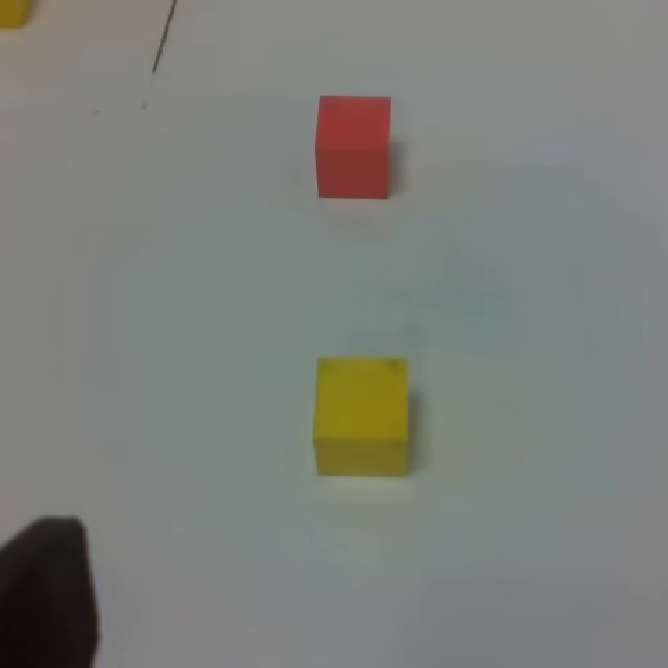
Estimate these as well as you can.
**Question:** Along the gripper's pointing direction, how far is the fingertip plane from the small matte red cube at (354, 124)? No need to be exact. Use a full sentence.
**Answer:** The remaining forward travel before the fingers are even with the small matte red cube at (354, 124) is 36 centimetres.

**Question:** Is my end effector aligned on the yellow cube at (359, 432) inside 4 centimetres? Write 1 for yes and 0 for no.
**Answer:** 0

**Question:** Is the gripper's aim off the small matte red cube at (354, 124) by no more than 2 centimetres? Write 1 for yes and 0 for no.
**Answer:** 1

